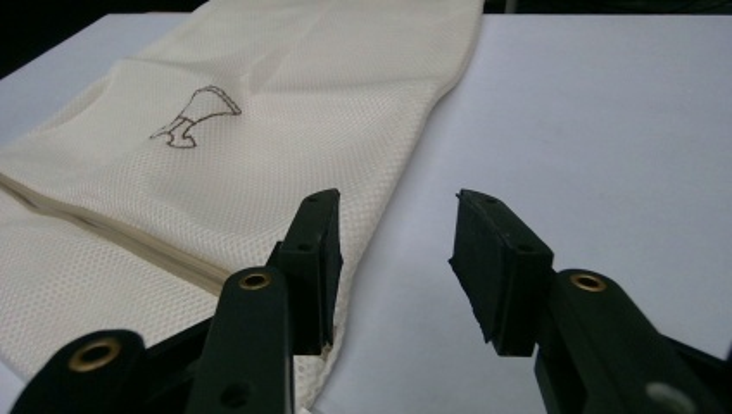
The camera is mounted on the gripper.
**Question:** How much distance separates the camera from the point at (496, 337)?
A) 8.3 cm
B) 5.3 cm
C) 2.1 cm
D) 3.4 cm
**Answer:** A

**Question:** Going by depth from the camera, is the point at (170, 307) the nearer one relative to the point at (126, 57)?
A) Yes
B) No
**Answer:** A

**Question:** Checking: how far is the point at (537, 269) from my camera right now?
A) 7.5 cm
B) 3.7 cm
**Answer:** A

**Question:** Of the point at (30, 318) and the point at (308, 375), which lies nearer to the camera?
A) the point at (30, 318)
B) the point at (308, 375)
**Answer:** B

**Question:** If you stretched a string from the point at (308, 375) straight to the point at (126, 57), how long would it be?
A) 42.1 cm
B) 23.7 cm
**Answer:** A

**Question:** Estimate the true distance between the point at (567, 102) and the point at (496, 337).
A) 11.2 cm
B) 24.6 cm
C) 5.1 cm
D) 2.3 cm
**Answer:** B

**Question:** Compute the depth of the point at (567, 102) in camera coordinates.
A) 13.3 cm
B) 27.1 cm
**Answer:** B

